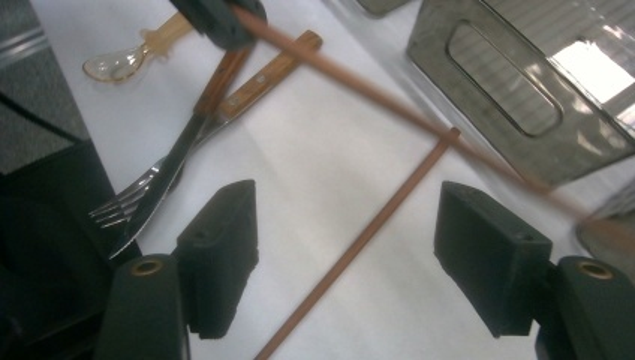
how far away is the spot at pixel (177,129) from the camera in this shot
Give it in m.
Around 0.234 m
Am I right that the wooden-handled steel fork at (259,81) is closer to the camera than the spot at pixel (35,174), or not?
Yes
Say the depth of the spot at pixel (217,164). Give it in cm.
Around 22.6 cm
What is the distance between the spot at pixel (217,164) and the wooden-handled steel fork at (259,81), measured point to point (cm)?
Around 6.7 cm
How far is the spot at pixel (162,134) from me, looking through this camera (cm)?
Around 23.3 cm
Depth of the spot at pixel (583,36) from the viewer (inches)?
Around 10.5 in
